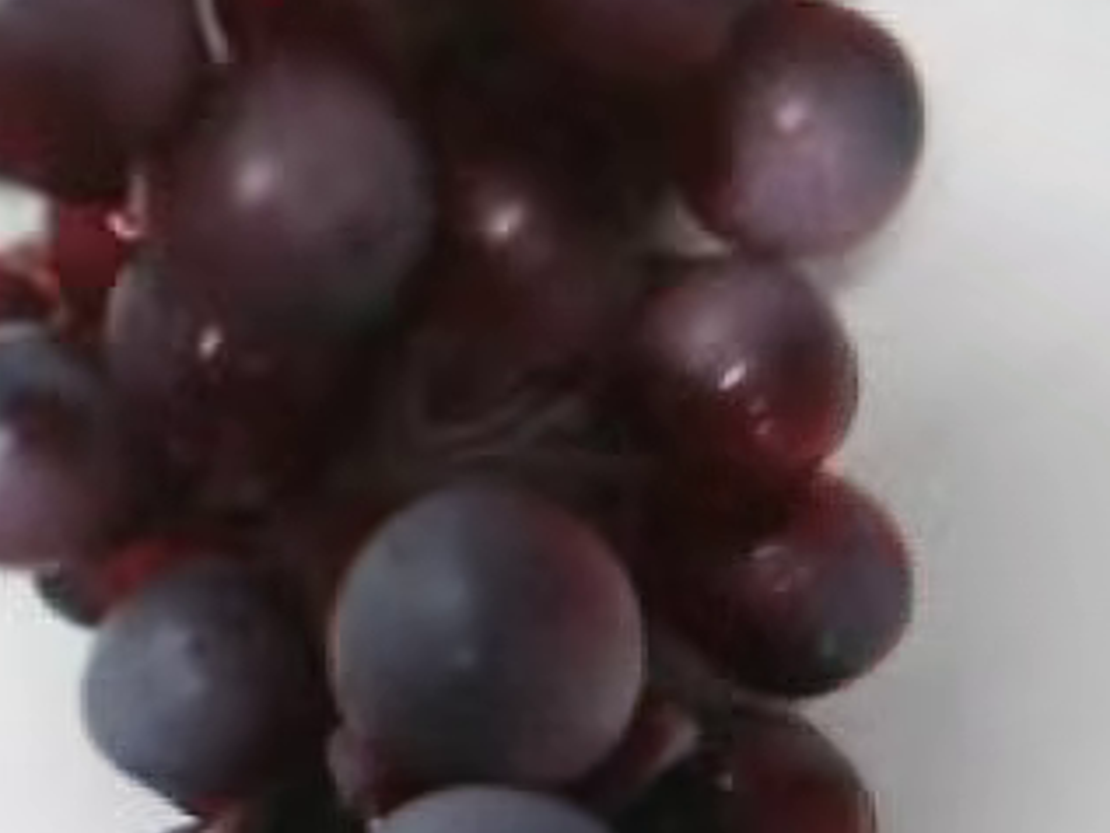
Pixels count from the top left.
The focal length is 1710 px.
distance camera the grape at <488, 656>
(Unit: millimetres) 103 millimetres
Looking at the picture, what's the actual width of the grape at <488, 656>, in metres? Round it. 0.02 metres
